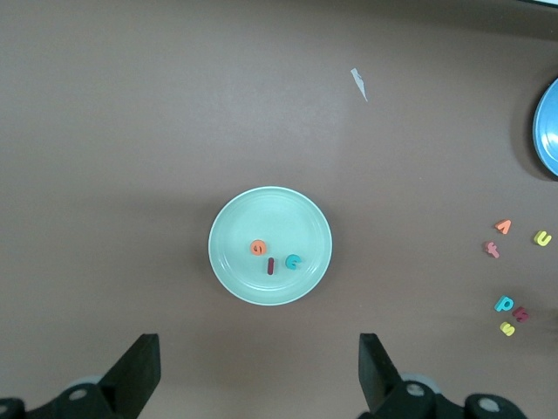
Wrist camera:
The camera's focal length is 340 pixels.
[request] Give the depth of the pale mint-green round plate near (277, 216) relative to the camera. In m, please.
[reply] 0.554
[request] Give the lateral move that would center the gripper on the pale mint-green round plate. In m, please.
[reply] 0.003 right
